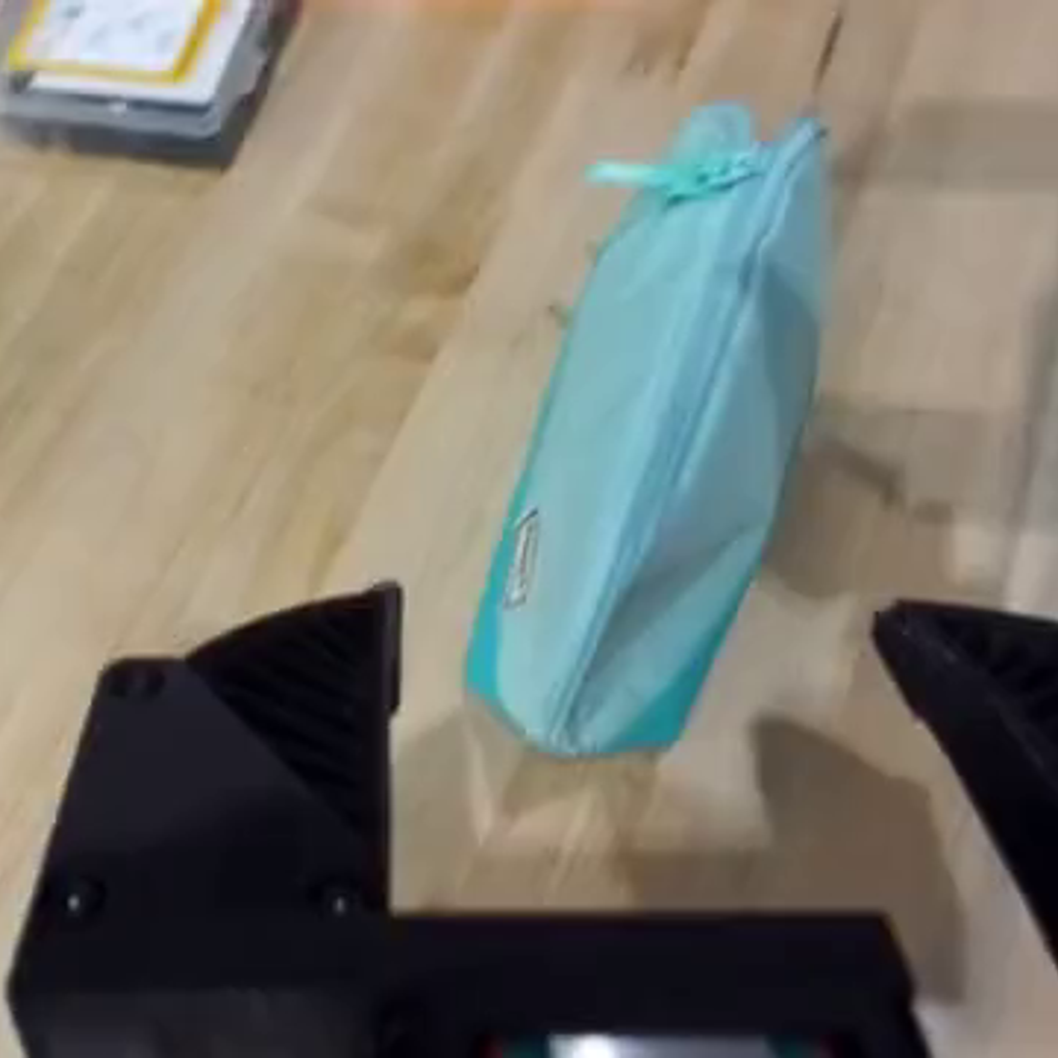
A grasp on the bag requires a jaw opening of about nine centimetres.
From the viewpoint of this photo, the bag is thirty-two centimetres away.
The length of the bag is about twenty-three centimetres.
